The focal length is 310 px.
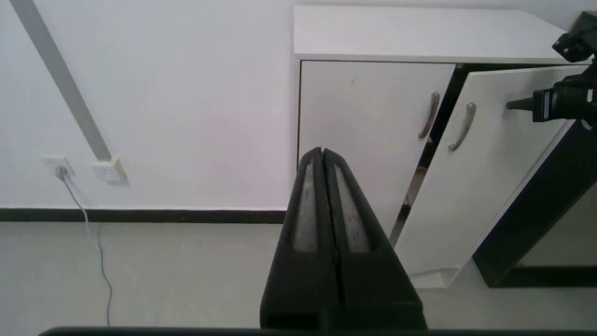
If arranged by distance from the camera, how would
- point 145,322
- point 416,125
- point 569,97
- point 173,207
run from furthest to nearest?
point 173,207 > point 145,322 > point 416,125 > point 569,97

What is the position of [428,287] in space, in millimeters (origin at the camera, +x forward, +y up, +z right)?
(989, -368, 424)

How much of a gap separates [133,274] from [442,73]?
1042 mm

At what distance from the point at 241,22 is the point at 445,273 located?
0.923m

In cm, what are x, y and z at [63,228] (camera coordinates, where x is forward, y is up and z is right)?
(110.9, -20.0, -84.2)

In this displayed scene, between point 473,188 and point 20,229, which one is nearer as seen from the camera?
point 473,188

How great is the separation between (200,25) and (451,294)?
3.473 ft

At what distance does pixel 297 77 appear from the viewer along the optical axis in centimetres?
45.5

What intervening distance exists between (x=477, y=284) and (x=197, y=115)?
102.7cm

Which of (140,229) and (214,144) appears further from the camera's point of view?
(140,229)

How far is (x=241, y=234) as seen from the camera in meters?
1.108

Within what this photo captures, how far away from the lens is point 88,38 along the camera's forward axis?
691 millimetres

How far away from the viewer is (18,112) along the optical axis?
822mm

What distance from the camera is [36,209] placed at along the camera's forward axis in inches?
42.70

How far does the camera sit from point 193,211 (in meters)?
1.089

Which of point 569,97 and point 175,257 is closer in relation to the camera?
point 569,97

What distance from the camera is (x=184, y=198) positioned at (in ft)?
3.457

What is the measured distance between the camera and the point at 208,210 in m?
1.090

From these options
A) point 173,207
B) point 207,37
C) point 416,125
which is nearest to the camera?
point 416,125

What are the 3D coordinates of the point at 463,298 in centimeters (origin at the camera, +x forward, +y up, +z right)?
(98.5, -40.3, 53.3)

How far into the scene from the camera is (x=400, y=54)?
44.9 centimetres

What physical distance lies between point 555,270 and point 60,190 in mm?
1634

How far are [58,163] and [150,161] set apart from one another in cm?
28.8
